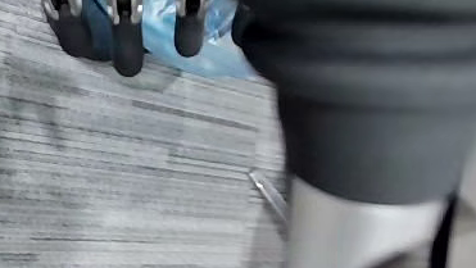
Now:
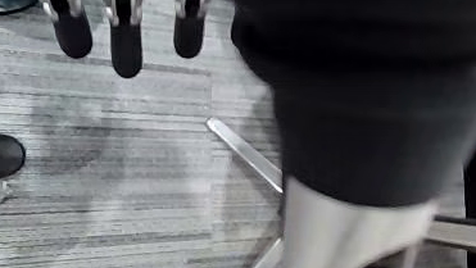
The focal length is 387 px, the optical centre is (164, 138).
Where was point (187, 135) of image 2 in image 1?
[232, 182]
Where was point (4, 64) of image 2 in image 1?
[97, 106]
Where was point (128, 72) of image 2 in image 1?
on the gripper
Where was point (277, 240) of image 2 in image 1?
out of view
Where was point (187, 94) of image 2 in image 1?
[237, 145]
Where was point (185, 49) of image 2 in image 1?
on the gripper
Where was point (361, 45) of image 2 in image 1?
on the gripper
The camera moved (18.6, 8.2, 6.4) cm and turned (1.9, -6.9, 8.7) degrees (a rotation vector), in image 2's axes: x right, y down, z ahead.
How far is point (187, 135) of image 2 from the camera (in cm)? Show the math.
Same point in image 1: (232, 182)
Lens distortion: small
With the camera's turn undone = (232, 182) rotated by (-1.9, 6.9, -8.7) degrees = (289, 182)
Disparity in x = 289 - 187 = 102 px
Pixels from centre = 289 - 164 = 125 px
Depth = (focal length × move right - pixels from centre × move ahead) / disparity = (387 × 18.6 - 125 × 6.4) / 102 = (7198.2 - 800) / 102 = 6398.2 / 102 = 62.7 cm
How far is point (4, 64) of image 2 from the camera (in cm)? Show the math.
Same point in image 1: (97, 106)
Lens distortion: small
With the camera's turn undone = (97, 106) rotated by (-1.9, 6.9, -8.7) degrees = (141, 126)
Disparity in x = 141 - 4 = 137 px
Pixels from centre = 141 - 164 = -23 px
Depth = (focal length × move right - pixels from centre × move ahead) / disparity = (387 × 18.6 - (-23) × 6.4) / 137 = (7198.2 - (-147.2)) / 137 = 7345.4 / 137 = 53.6 cm
